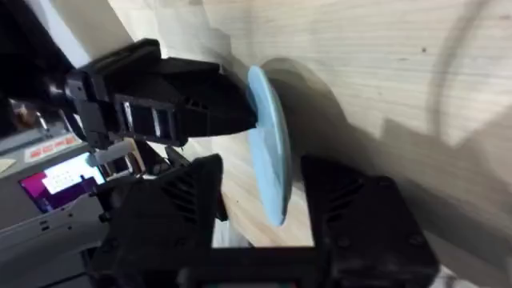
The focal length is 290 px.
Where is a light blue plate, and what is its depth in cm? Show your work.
Position in the image: (266, 100)
Edge pixels: (257, 67), (281, 224)
Apparent size = sqrt((281 - 257)^2 + (224 - 67)^2) = 159 px
Real size ≈ 10.0 cm
Distance from the camera = focal length * real size / apparent size = 290 * 10.0 / 159 = 18.2 cm
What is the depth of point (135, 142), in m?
1.404
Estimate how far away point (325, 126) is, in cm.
19.3
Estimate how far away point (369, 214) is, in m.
0.145
